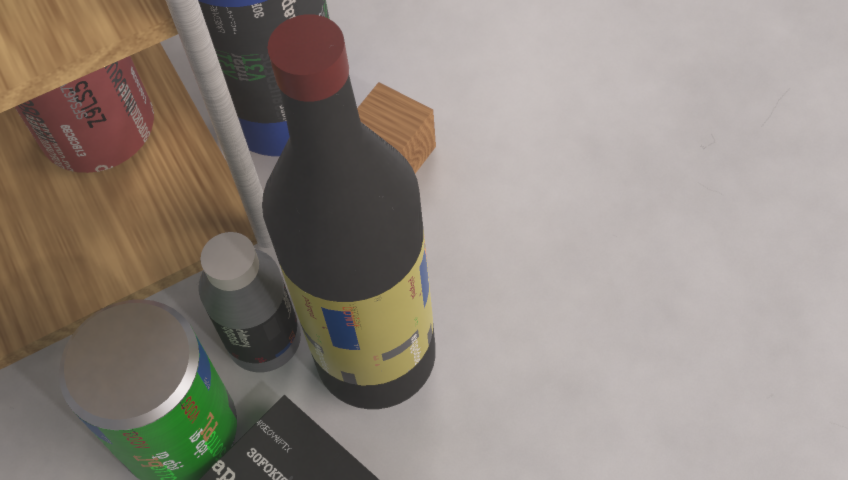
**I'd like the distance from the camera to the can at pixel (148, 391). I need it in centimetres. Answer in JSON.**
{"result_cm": 56.4}

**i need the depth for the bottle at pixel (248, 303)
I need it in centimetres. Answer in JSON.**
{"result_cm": 61.4}

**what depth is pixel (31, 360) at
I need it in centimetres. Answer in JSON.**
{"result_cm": 69.8}

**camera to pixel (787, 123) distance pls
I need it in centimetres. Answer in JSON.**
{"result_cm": 75.6}

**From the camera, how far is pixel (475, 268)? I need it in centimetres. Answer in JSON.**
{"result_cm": 71.4}

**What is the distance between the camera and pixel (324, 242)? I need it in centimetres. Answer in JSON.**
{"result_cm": 49.9}

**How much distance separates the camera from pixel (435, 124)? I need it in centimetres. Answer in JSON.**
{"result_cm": 77.1}

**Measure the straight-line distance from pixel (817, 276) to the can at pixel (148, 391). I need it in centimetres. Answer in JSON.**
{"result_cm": 41.8}

